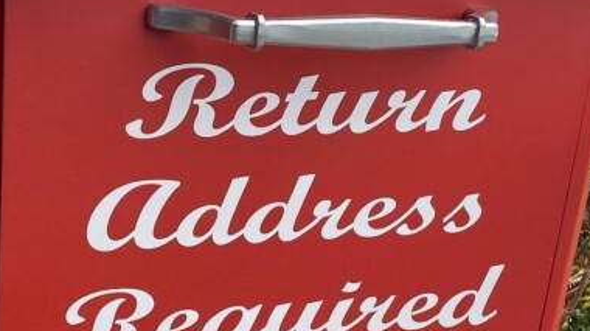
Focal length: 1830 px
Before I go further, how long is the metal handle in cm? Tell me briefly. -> Estimated 18.9 cm.
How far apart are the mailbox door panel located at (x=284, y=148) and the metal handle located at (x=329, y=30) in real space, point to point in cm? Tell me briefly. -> Estimated: 8.3 cm.
